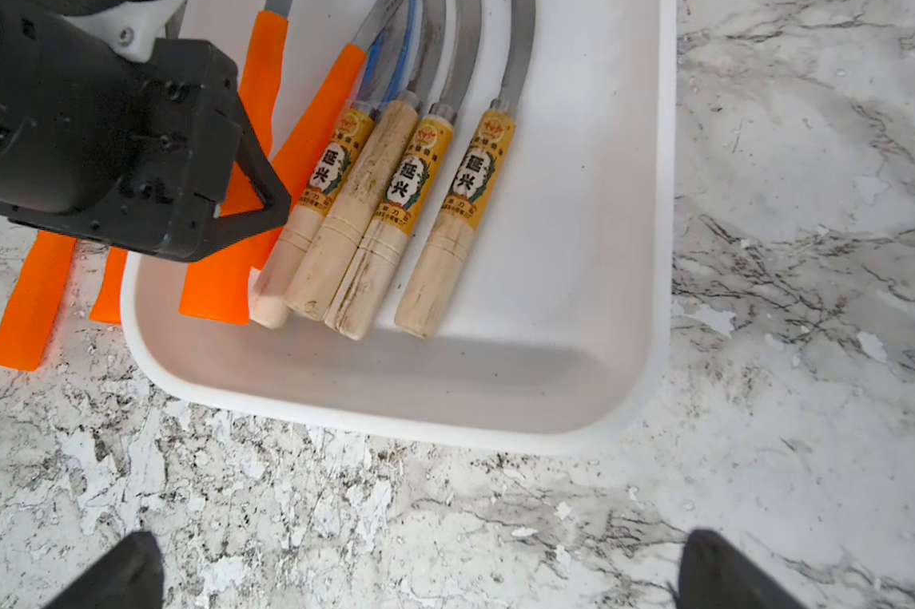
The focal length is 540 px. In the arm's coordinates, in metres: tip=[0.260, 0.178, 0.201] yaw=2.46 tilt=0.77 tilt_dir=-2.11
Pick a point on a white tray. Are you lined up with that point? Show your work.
White tray: at (590, 364)
Where the gripper would land, going straight down: (458, 482)
Gap right in the image ≈ 0.069 m
Gap up in the image ≈ 0.055 m
Image right, in the arm's axes = (cos(yaw), sin(yaw)) = (cos(2.46), sin(2.46)) = (-0.777, 0.630)
Image up, in the arm's axes = (-sin(yaw), cos(yaw)) = (-0.630, -0.777)
Move = gap right × image right + gap up × image up = 0.069 × (-0.777, 0.630) + 0.055 × (-0.630, -0.777) = (-0.088, 0.001) m
Goal = tip + move = (0.260, 0.178) + (-0.088, 0.001) = (0.172, 0.179) m
Length of the move = √((-0.088)² + 0.001²) = 0.088 m
Lined up (within 0.02 m)? 0.088 ≥ 0.02, so no
